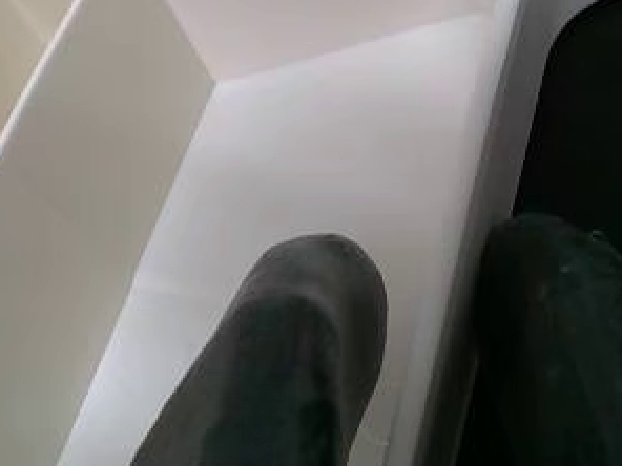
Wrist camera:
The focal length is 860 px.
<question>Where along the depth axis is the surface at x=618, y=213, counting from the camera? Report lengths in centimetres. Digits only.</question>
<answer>12.0</answer>
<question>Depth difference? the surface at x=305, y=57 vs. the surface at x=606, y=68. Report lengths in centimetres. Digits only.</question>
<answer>2.6</answer>
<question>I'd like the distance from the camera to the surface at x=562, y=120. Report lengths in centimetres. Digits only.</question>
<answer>13.0</answer>
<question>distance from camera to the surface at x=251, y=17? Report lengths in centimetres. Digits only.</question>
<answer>15.1</answer>
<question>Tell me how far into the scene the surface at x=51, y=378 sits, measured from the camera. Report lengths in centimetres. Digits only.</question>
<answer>13.0</answer>
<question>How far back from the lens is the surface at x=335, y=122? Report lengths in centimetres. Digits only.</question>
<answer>14.9</answer>
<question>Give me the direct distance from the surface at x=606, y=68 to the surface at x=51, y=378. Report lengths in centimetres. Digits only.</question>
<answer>9.7</answer>
